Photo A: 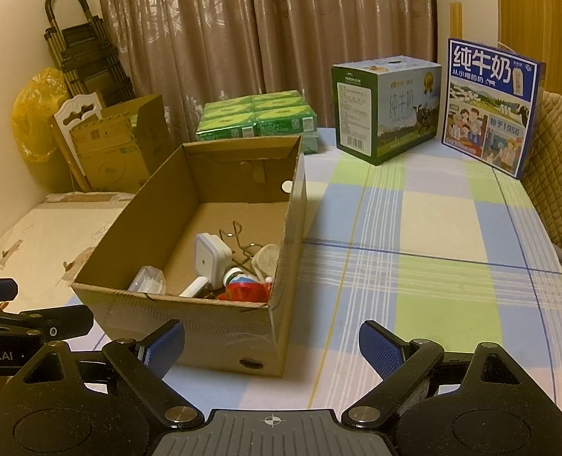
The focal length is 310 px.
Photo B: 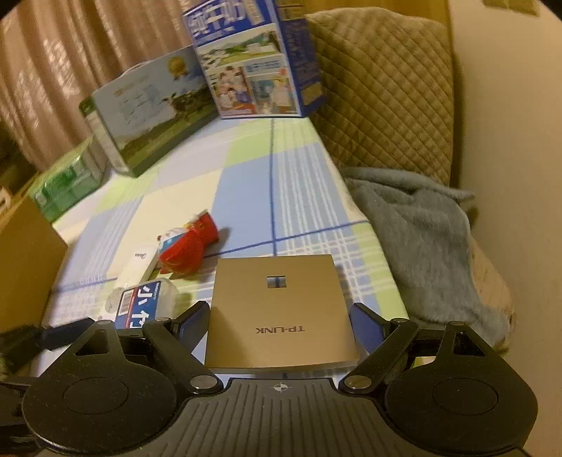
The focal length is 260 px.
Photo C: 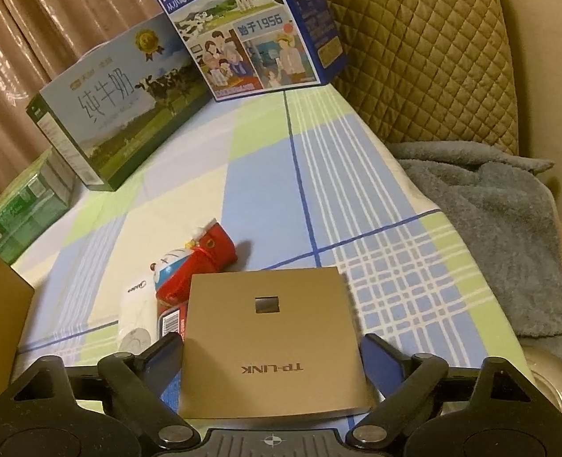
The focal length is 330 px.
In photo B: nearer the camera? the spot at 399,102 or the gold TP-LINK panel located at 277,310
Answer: gold TP-LINK panel located at 277,310
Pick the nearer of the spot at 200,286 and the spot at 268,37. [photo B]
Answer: spot at 200,286
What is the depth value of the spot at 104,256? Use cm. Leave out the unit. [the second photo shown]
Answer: 31.1
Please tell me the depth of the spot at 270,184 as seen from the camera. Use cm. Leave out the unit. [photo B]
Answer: 31.5
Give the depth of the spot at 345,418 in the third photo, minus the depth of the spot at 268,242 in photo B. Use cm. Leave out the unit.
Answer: -13.3
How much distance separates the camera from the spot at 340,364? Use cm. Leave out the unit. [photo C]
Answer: 12.7
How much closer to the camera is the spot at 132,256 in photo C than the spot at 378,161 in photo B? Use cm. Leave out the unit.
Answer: 29.5
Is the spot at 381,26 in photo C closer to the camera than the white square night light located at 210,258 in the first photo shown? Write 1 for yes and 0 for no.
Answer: 0
